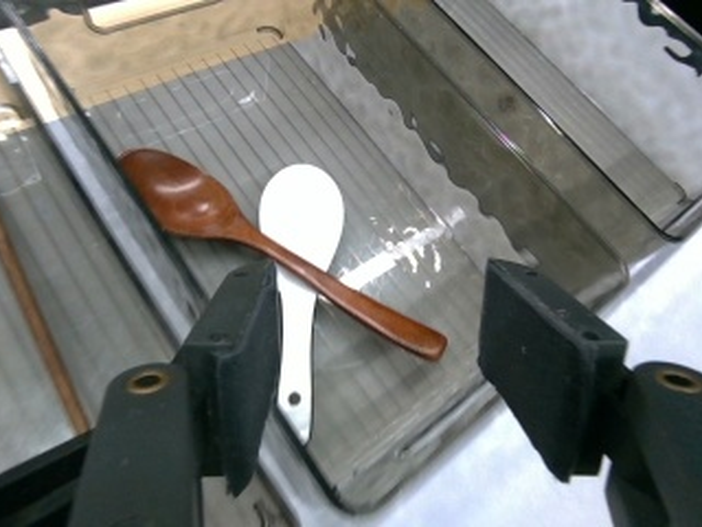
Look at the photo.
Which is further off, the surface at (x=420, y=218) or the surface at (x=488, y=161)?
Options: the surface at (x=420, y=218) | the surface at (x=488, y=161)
the surface at (x=420, y=218)
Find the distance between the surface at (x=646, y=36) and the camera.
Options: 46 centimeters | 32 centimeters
32 centimeters
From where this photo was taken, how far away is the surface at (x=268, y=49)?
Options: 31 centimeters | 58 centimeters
31 centimeters
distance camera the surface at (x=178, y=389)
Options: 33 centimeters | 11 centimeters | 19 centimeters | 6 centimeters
6 centimeters
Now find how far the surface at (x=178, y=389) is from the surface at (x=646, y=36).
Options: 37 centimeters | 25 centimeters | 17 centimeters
37 centimeters
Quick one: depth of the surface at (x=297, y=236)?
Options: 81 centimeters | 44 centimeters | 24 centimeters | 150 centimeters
24 centimeters
